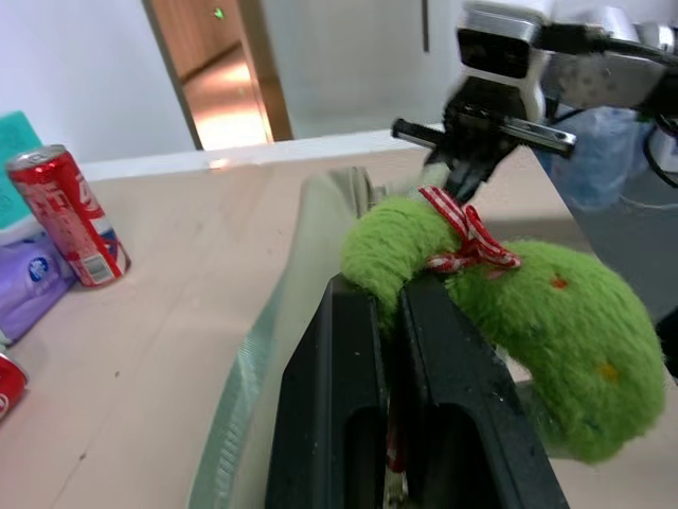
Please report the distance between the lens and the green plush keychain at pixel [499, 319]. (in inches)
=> ~3.3 in
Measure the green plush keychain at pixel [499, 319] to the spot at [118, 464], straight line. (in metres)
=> ~0.286 m
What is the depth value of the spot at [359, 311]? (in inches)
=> ~2.7 in
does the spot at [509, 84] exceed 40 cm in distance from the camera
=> No
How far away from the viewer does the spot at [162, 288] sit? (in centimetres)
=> ~41.9 cm
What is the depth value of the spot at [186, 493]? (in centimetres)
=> ~24.6 cm
